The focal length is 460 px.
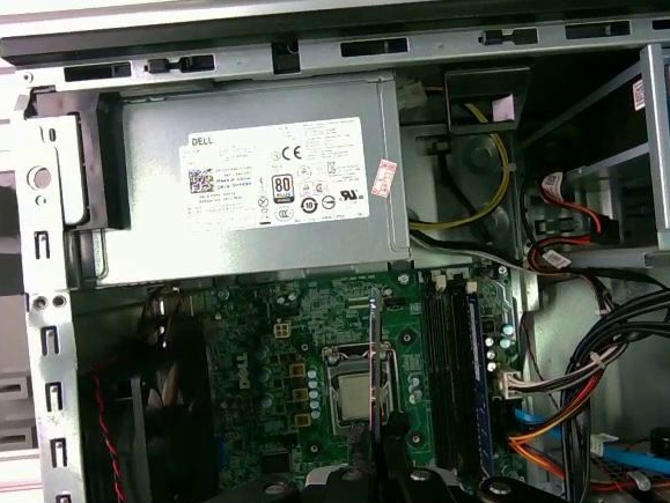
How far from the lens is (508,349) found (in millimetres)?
328

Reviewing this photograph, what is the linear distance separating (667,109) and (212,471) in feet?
0.99

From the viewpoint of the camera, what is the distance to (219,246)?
0.20 m

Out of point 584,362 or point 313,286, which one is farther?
point 313,286

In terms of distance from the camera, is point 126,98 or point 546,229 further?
point 546,229

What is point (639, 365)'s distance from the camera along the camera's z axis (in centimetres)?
34.5

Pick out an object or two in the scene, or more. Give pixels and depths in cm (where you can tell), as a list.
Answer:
- ram (376,350)
- grey power supply (245,178): 19.5 cm

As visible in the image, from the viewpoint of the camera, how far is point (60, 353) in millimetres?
181

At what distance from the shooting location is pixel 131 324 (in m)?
0.24

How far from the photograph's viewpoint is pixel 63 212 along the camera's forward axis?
0.18 metres

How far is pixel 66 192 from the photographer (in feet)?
0.60

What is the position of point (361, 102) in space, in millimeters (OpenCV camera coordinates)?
(11, -63, 194)

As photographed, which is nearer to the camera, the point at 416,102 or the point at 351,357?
the point at 416,102

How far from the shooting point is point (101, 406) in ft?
0.62

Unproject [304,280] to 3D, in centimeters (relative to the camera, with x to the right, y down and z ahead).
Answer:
(-2.2, 2.1, 33.5)

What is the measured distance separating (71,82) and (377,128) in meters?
0.13

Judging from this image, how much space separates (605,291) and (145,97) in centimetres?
29.2

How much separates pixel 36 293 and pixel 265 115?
0.380 ft
